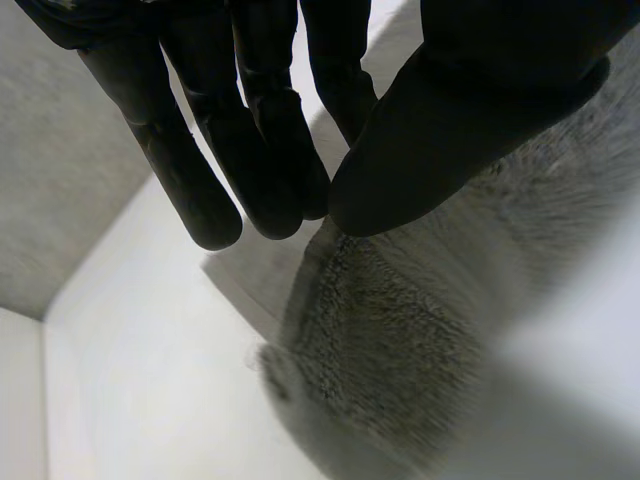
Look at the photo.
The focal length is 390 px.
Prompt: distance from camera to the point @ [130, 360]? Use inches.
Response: 19.2 inches

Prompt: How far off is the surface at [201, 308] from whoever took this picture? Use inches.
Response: 18.9 inches

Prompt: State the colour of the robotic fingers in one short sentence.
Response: The robotic fingers are black.

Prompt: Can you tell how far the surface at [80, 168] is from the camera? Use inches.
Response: 25.3 inches

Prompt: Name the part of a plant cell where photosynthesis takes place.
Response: The chloroplast

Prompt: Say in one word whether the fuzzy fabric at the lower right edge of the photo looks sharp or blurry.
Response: Blurry

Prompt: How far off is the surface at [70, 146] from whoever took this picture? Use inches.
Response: 24.6 inches

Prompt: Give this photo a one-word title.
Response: Grasp

